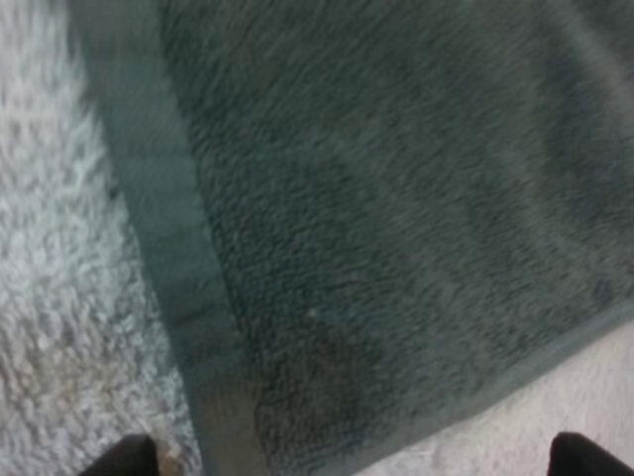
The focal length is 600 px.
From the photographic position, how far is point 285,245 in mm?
125

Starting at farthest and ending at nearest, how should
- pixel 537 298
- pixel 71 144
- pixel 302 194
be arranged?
pixel 537 298
pixel 302 194
pixel 71 144

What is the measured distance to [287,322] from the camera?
12.7cm

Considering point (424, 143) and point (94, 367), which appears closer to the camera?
point (94, 367)

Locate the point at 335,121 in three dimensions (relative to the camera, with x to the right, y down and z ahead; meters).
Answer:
(0.001, -0.028, 0.131)

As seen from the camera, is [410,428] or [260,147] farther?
[410,428]

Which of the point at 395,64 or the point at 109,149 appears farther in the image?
the point at 395,64

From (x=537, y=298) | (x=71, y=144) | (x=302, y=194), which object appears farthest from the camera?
(x=537, y=298)

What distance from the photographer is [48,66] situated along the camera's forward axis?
0.303 feet

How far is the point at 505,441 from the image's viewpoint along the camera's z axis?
0.628 feet

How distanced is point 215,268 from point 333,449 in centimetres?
5.4

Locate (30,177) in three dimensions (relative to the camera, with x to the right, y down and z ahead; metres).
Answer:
(-0.045, -0.011, 0.091)

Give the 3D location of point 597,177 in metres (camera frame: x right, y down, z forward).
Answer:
(0.095, -0.026, 0.216)

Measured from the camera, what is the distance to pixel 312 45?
4.94 inches

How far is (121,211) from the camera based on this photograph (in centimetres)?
10.1

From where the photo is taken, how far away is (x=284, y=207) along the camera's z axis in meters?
0.124

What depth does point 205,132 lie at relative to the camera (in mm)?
111

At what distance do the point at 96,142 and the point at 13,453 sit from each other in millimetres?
49

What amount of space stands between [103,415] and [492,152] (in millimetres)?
123

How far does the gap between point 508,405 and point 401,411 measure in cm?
5.4

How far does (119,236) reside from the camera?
0.332 ft

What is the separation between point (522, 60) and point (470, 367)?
0.091 metres

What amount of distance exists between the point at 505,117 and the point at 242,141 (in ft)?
0.300
